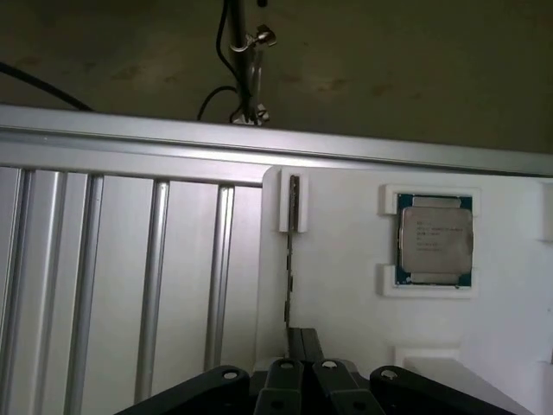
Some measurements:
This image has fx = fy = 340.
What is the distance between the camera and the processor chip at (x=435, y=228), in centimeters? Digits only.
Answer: 19.3
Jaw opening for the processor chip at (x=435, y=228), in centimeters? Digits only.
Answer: 4.3
